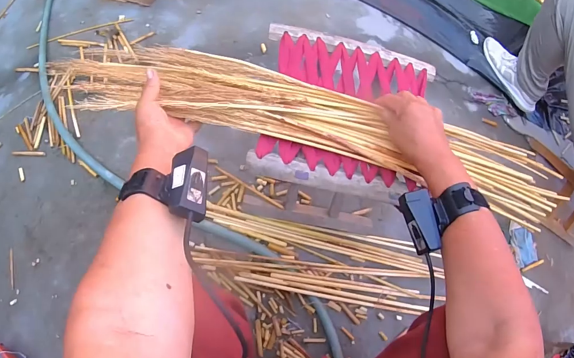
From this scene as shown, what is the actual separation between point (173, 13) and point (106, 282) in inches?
33.13

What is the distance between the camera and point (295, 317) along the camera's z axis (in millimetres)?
707

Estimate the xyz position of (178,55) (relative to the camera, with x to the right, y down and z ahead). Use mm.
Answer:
(-147, -183, 474)

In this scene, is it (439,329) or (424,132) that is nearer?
(439,329)

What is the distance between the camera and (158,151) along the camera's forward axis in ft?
1.194

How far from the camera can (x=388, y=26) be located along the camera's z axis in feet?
3.069

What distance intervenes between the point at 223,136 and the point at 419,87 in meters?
0.431

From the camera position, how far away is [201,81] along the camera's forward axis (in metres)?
0.476

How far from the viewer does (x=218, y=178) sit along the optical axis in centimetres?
75.9

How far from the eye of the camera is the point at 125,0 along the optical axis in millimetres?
861

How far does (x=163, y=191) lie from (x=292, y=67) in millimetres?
303

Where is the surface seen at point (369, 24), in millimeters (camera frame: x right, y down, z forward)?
(244, -432, 910)

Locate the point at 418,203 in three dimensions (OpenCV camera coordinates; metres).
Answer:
(0.148, 0.023, 0.377)

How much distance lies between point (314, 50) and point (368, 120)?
0.139 meters

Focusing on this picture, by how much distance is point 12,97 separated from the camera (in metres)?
0.754

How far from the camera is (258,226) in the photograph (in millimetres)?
723

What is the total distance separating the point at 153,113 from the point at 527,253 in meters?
0.928

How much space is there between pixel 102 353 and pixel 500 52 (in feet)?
4.032

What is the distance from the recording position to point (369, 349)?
2.336ft
